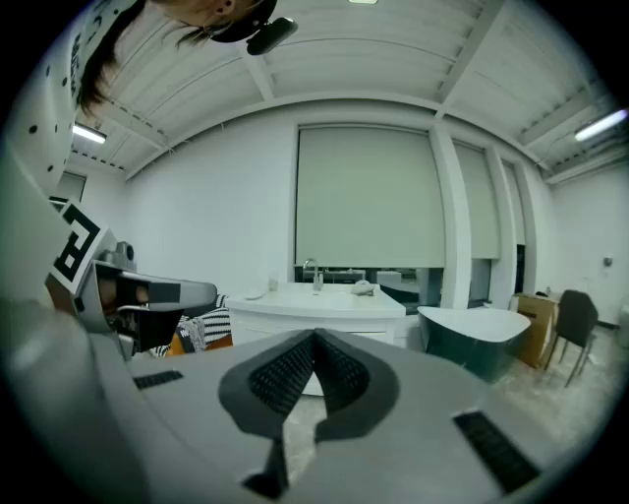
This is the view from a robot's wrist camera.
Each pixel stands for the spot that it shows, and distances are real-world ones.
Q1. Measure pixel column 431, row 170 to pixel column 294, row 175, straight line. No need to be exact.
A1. 1.6 m

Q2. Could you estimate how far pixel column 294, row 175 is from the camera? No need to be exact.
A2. 1.4 m

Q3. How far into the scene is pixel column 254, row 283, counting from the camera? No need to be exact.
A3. 1.3 m

